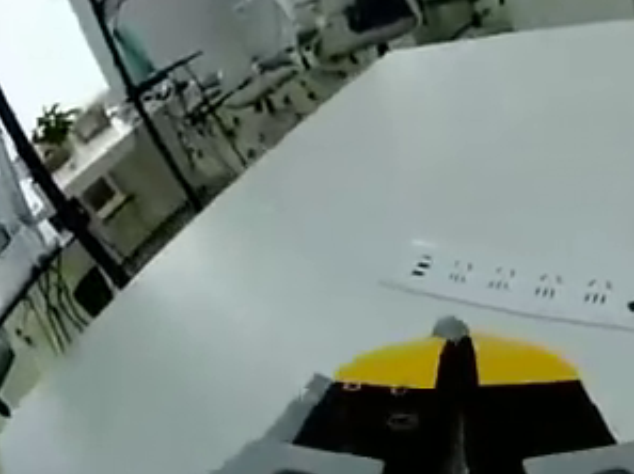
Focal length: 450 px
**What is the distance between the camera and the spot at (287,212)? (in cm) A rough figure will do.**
65 centimeters

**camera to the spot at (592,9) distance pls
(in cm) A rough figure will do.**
188 centimeters

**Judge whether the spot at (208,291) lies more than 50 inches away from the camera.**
nope

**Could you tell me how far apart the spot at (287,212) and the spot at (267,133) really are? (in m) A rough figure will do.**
2.86 meters

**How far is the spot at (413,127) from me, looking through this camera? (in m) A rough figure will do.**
0.66 meters

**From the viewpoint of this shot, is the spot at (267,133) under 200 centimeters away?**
nope

